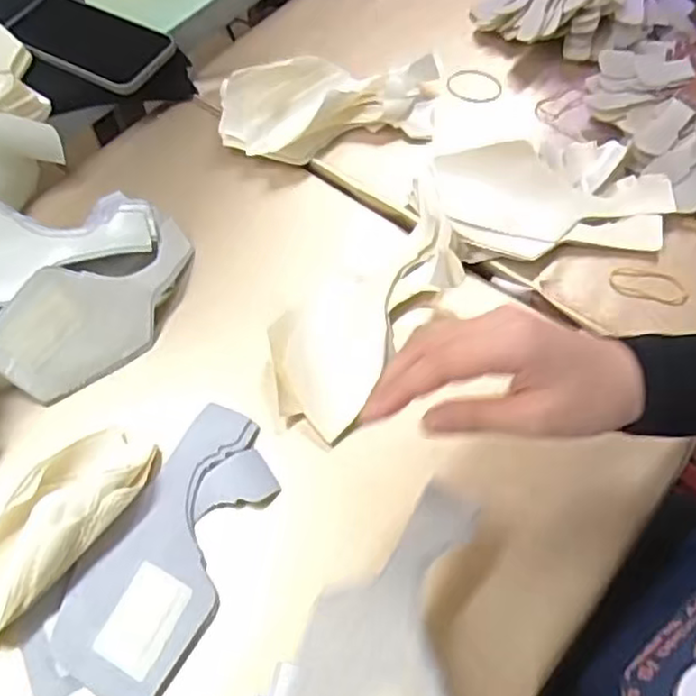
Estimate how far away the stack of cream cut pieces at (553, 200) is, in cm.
55.6
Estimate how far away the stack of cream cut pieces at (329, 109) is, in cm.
62.0
